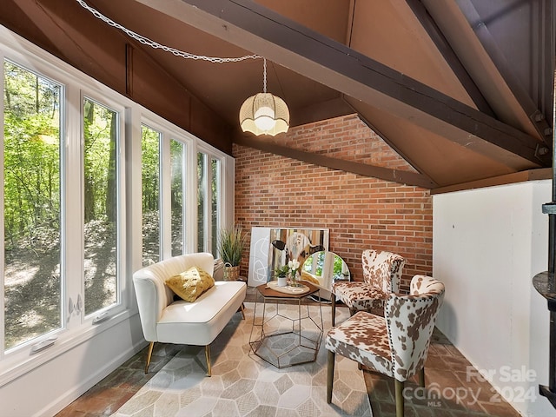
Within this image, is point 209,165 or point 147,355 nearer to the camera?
point 147,355

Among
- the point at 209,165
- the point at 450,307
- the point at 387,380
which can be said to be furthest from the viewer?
the point at 209,165

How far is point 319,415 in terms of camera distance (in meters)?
1.53

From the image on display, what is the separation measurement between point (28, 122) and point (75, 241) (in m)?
0.85

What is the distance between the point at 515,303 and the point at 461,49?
5.49 ft

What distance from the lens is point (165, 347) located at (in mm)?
2305

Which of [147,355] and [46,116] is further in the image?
[147,355]

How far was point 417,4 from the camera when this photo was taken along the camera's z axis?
1.34m

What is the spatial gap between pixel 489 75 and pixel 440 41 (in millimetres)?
336

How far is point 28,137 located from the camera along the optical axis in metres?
1.52

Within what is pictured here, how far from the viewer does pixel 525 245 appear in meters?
1.51

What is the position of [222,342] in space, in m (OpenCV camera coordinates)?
(-0.56, 1.37, 2.39)

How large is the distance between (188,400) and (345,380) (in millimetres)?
1192

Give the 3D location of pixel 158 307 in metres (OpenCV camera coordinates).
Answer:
(-1.01, 0.83, 1.97)

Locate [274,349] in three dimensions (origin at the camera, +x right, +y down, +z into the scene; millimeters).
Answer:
(-38, 1371, 2264)

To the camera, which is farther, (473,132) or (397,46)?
(397,46)

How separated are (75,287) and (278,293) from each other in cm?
161

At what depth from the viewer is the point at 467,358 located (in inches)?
83.1

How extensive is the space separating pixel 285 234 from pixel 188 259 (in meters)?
1.69

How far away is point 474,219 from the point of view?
2.08 m

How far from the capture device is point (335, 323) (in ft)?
9.15

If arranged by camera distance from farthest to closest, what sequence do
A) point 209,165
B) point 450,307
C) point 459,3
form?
1. point 209,165
2. point 450,307
3. point 459,3

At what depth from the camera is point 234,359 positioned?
2.12 metres
